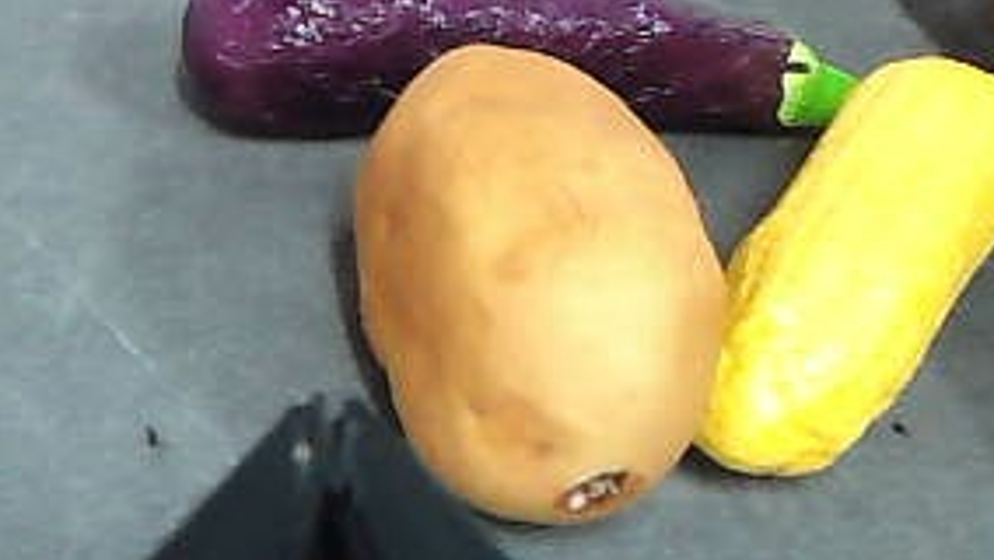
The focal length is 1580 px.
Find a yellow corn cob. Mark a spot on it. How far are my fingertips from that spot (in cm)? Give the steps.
Where the fingertips would meet: pixel (326, 452), depth ≈ 13.3 cm
Yellow corn cob: pixel (904, 197), depth ≈ 30.6 cm
Ahead = object depth - fingertip depth = 30.6 - 13.3 = 17.3 cm
Right of the fingertips ≈ 11.1 cm
Down from the fingertips ≈ -1.4 cm
Distance = √(ahead² + right² + down²) = √(17.3² + 11.1² + (-1.4)²) = 20.6 cm
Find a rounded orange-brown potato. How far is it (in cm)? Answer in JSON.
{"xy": [537, 271], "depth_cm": 24.7}
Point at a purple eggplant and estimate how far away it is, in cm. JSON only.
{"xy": [306, 40], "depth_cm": 33.3}
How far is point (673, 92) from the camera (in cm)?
36.9
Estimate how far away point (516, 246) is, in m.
0.250
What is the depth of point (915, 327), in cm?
29.0
